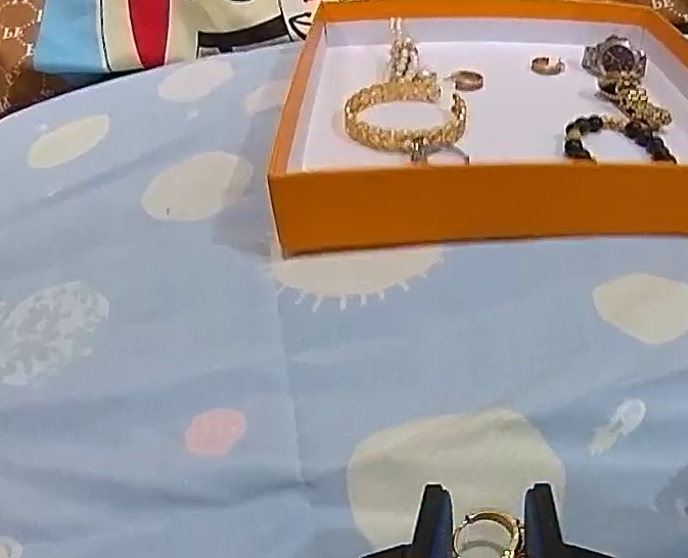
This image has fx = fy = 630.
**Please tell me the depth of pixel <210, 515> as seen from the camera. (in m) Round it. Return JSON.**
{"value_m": 0.15}

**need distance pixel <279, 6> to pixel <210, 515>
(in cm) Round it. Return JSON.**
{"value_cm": 38}

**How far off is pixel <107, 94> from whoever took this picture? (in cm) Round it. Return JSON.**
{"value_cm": 37}

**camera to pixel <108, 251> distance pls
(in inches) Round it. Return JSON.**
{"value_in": 10}

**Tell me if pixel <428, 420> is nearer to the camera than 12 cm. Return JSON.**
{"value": false}

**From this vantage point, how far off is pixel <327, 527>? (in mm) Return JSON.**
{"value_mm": 147}

